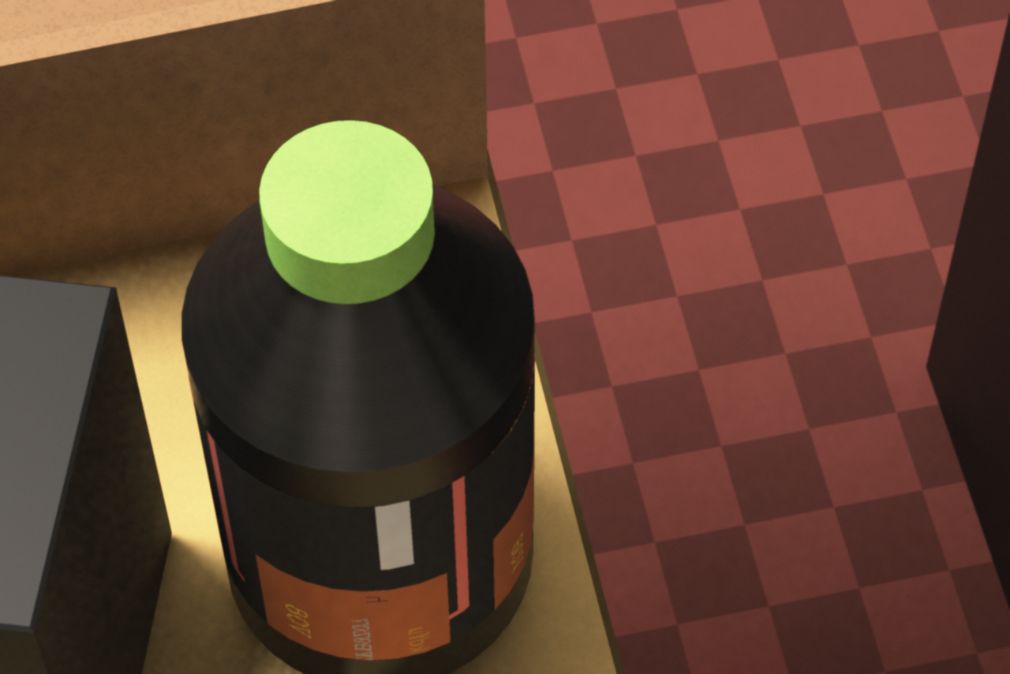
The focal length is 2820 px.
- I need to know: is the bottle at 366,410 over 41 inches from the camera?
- Nope.
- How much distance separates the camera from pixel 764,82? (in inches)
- 69.9 inches.
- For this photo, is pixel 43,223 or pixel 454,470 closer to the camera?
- Pixel 454,470.
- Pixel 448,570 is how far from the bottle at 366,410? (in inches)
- 2.3 inches.
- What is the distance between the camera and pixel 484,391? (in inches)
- 20.1 inches.
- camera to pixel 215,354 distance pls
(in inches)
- 20.2 inches.
